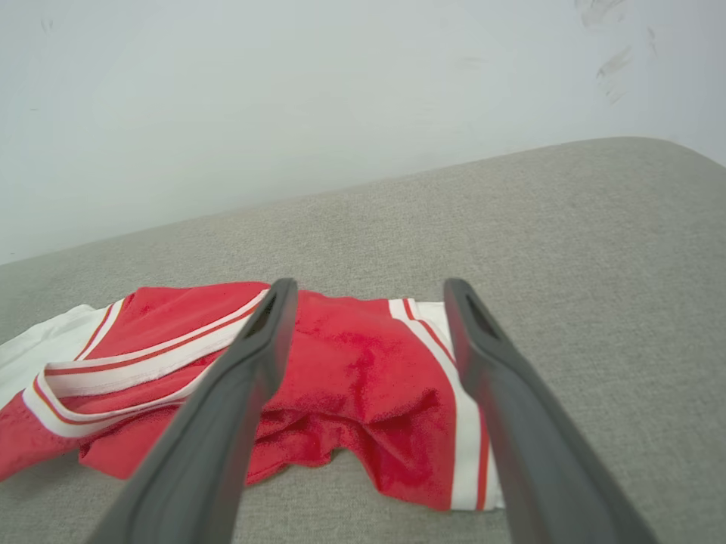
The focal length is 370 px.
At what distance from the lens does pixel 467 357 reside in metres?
0.086

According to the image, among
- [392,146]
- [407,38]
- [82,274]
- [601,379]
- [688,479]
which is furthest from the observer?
[392,146]

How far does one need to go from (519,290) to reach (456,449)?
122 mm

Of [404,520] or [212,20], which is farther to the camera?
[212,20]

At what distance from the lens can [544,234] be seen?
0.935ft

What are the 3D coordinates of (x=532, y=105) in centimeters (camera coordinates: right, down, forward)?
(25.2, -24.8, 53.7)

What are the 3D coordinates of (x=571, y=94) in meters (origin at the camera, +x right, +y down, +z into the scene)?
(0.305, -0.261, 0.526)

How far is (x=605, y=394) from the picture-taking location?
0.615ft

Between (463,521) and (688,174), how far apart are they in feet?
1.165

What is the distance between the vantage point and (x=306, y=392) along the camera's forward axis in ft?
0.623

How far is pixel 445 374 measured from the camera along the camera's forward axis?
0.608 feet

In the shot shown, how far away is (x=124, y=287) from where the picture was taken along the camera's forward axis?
1.174ft

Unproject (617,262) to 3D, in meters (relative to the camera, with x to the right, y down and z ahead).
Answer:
(0.176, -0.007, 0.251)

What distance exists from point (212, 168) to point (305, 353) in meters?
0.499

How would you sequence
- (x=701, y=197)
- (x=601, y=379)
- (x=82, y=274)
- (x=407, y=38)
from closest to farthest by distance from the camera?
(x=601, y=379) → (x=701, y=197) → (x=82, y=274) → (x=407, y=38)

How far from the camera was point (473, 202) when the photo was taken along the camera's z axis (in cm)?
34.1

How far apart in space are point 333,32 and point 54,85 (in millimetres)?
416

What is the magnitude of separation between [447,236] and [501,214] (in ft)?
0.176

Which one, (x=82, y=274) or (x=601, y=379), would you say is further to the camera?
(x=82, y=274)

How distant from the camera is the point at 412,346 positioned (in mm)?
202

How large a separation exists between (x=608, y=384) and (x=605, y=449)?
0.036 m

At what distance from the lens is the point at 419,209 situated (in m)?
0.351
